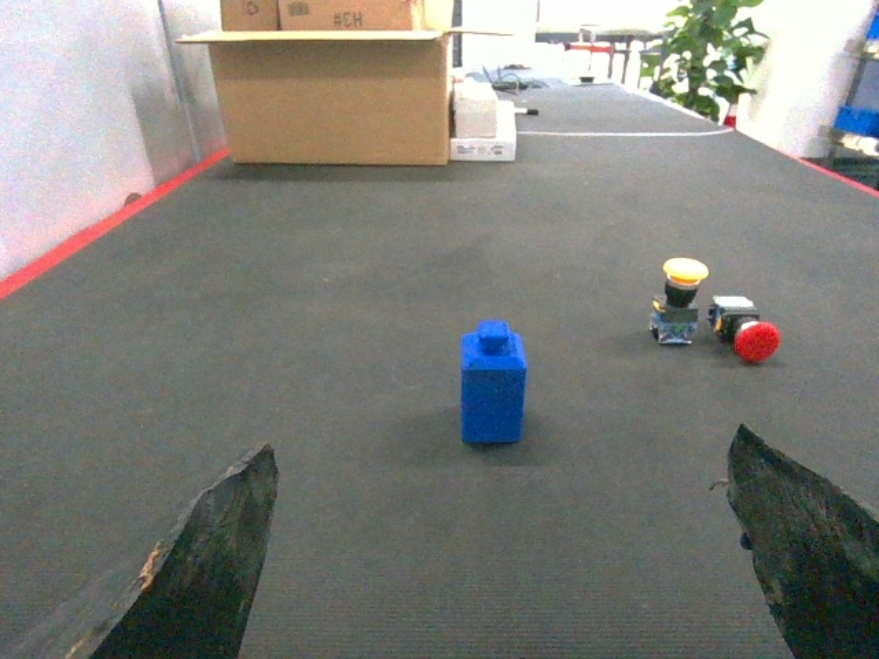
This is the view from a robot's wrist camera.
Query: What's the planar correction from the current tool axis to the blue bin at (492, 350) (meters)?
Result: right by 0.02, down by 0.14
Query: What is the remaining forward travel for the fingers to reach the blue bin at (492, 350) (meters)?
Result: 0.26
